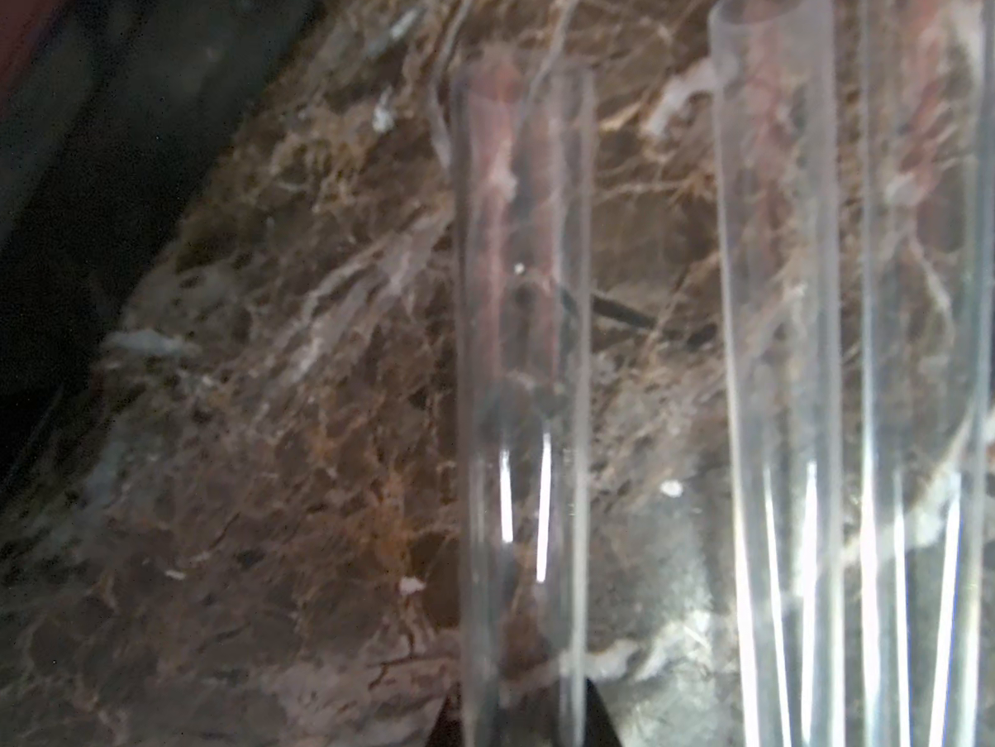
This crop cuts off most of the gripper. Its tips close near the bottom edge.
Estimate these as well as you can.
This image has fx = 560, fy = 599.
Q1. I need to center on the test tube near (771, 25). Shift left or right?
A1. Right.

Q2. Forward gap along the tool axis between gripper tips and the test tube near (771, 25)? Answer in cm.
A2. 3 cm.

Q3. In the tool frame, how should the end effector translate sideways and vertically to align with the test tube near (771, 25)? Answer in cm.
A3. Right: 4 cm, then up: 10 cm.

